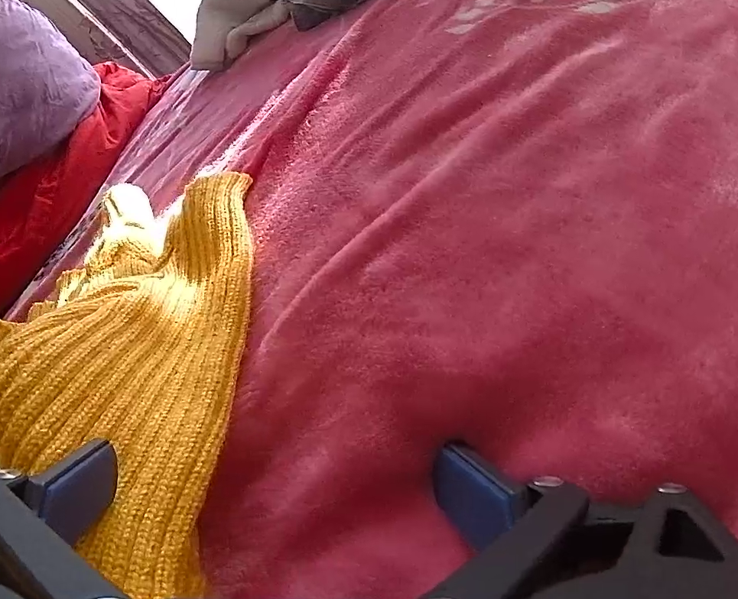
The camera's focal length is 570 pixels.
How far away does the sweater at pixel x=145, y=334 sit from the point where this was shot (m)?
0.194 m
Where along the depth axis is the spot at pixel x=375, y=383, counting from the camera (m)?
0.170 m
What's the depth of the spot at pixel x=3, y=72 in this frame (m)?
0.609 m
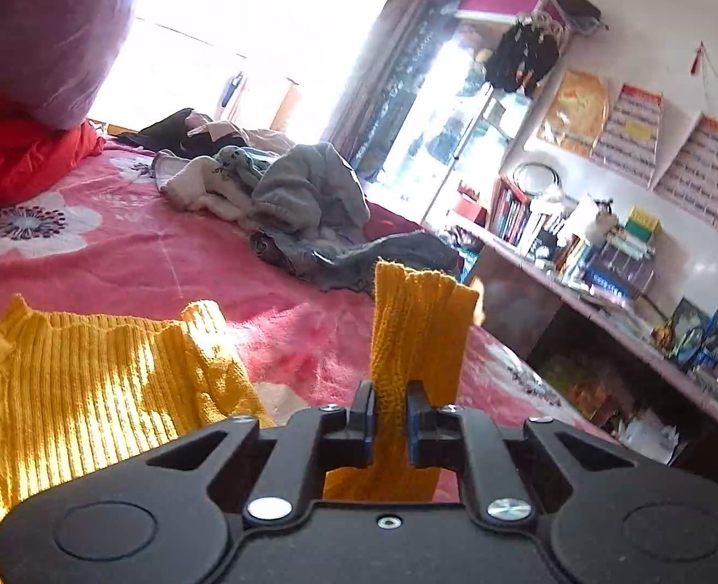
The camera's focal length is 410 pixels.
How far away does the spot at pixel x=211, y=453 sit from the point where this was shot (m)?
0.075 m
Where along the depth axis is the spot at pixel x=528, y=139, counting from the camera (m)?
1.927 m
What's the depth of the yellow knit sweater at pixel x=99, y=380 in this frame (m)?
0.245 m
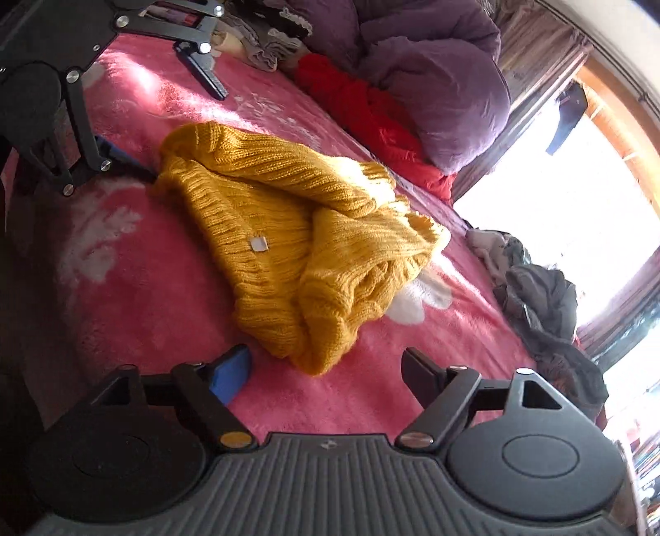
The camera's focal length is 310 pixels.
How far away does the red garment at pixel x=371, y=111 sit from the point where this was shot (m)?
0.708 m
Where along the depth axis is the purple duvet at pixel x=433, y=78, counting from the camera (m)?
0.622 m
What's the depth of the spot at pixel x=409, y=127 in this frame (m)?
0.701 m
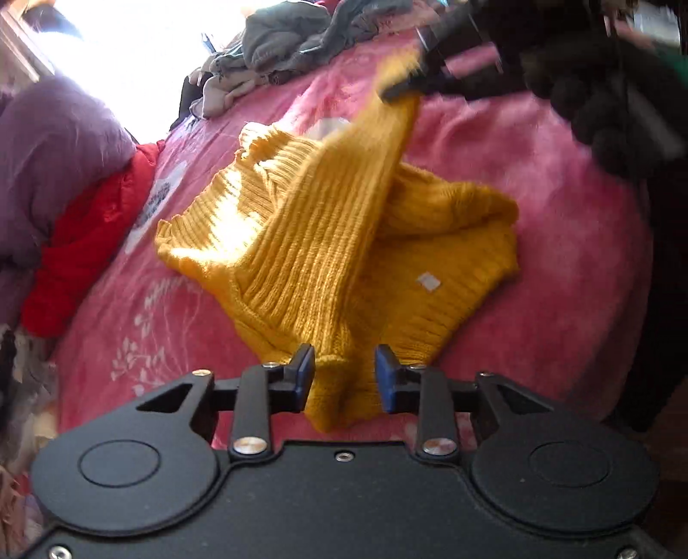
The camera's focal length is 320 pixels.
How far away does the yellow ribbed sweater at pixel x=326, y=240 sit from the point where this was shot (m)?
0.199 m
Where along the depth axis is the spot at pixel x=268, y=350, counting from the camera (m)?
0.194 m
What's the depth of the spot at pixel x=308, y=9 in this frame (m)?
0.610 m
